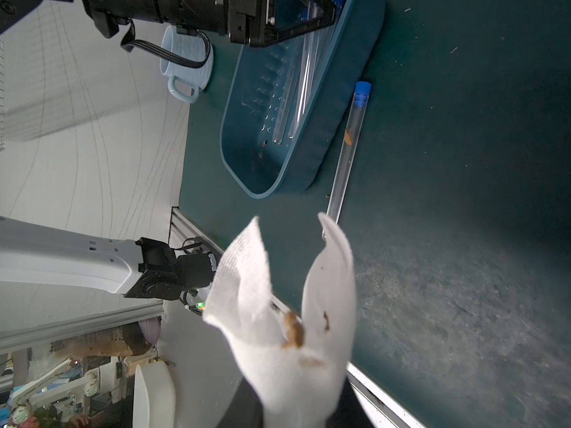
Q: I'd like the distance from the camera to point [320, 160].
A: ~27.8 centimeters
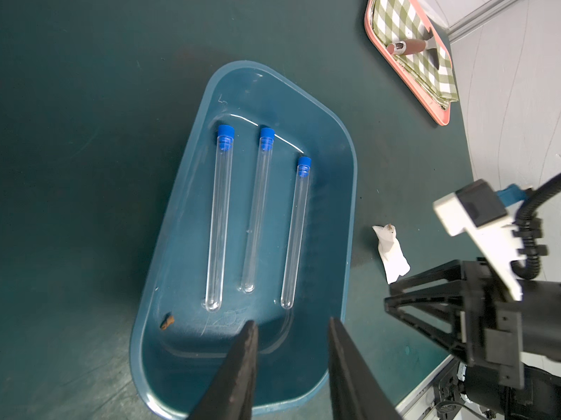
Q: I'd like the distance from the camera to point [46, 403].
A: ~15.8 centimeters
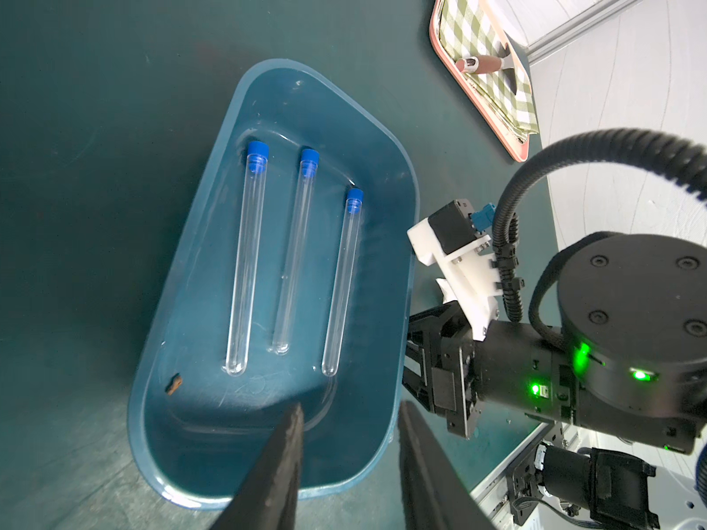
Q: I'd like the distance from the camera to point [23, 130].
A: ~15.4 centimeters
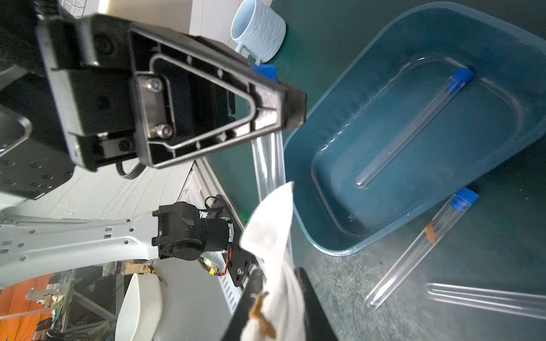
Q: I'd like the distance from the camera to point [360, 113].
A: ~29.0 centimeters
